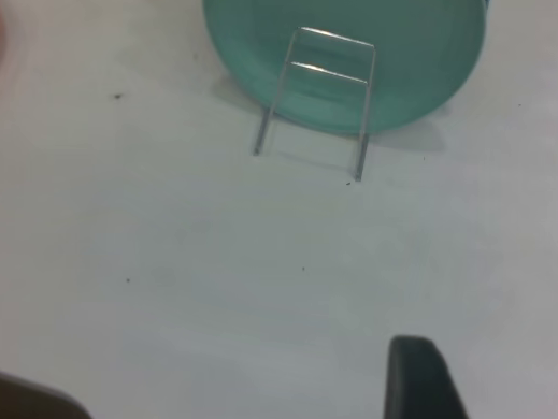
From the viewpoint of this photo, the spot at (276, 280) is 47.0 cm away.
The Euclidean distance from the spot at (223, 304) to the spot at (331, 304) measures 7.7 cm.
The spot at (168, 114) has a depth from the camera of 54.3 cm.
Relative to the camera, the spot at (446, 349) sits at a depth of 45.4 cm.
Straight-line distance, the spot at (168, 114) to the spot at (456, 114): 24.5 cm.
The 3D distance between the spot at (276, 280) and the spot at (554, 217) comes to 22.6 cm.
In this image, the depth of the spot at (456, 114) is roughly 57.0 cm.
The camera is separated from the spot at (223, 304) by 45.6 cm.
